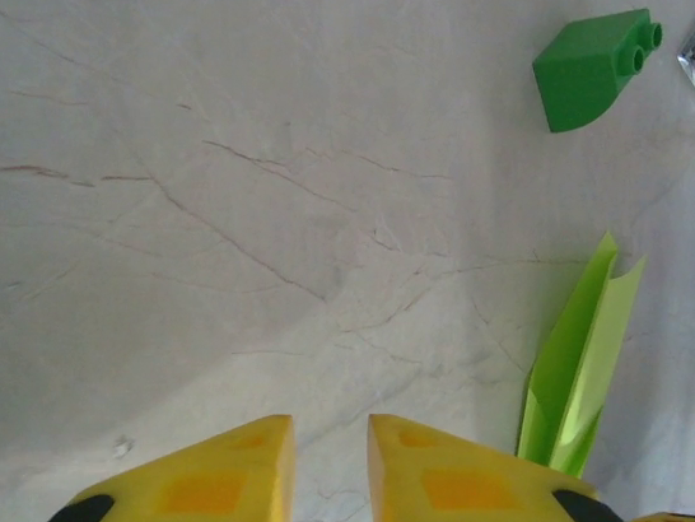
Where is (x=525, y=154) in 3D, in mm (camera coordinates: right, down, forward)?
(69, -41, 197)

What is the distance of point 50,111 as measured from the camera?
0.300 feet

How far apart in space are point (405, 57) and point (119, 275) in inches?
3.98

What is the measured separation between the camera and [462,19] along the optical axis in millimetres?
160

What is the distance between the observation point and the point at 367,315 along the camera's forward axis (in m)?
0.156

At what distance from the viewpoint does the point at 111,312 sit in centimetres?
10.5

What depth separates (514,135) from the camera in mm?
190

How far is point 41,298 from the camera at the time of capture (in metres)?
0.096

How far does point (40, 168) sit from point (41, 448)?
0.189 ft

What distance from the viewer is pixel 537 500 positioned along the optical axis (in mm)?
62

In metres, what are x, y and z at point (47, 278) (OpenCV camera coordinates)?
(-0.060, 0.003, 0.096)

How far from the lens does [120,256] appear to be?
104 millimetres

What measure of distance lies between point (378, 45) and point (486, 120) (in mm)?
56

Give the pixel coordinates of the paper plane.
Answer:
(573, 366)

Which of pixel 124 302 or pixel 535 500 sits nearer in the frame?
pixel 535 500

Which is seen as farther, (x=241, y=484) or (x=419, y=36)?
(x=419, y=36)

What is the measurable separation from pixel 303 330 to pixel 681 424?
395 mm

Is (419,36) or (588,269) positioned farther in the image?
(588,269)
